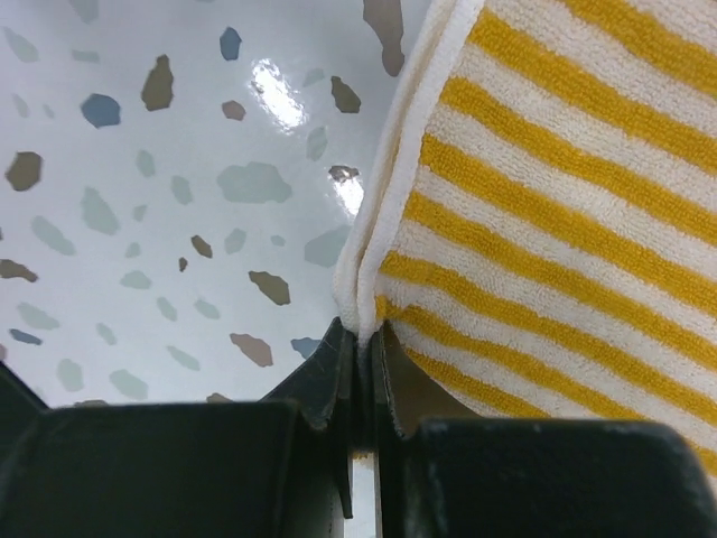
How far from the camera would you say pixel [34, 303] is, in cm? 19.7
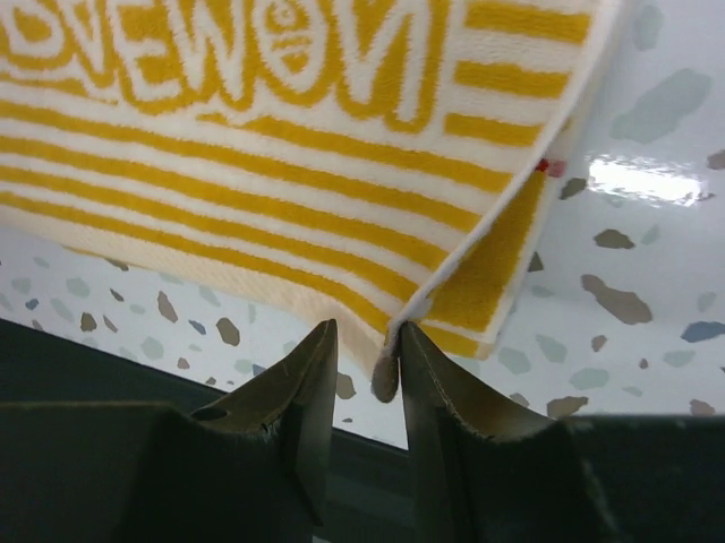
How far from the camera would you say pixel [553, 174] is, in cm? 15.4
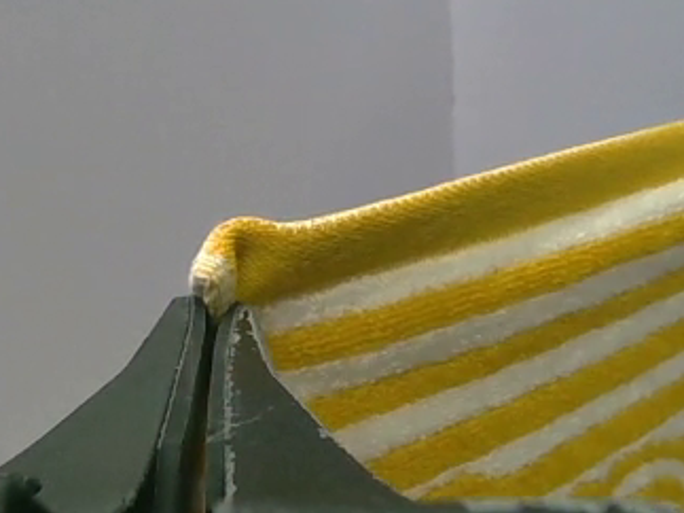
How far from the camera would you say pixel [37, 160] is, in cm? 62.6
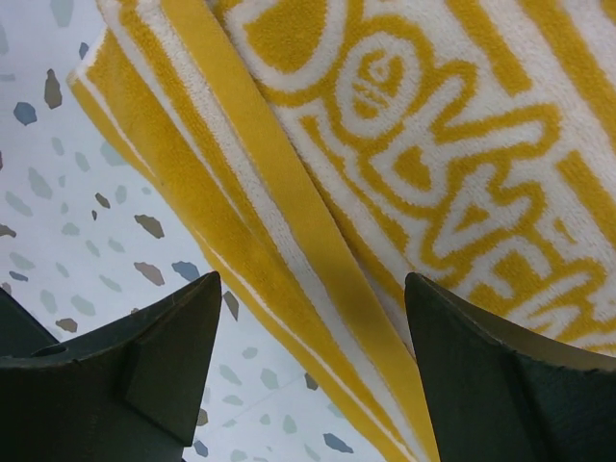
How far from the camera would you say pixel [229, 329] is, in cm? 21.6
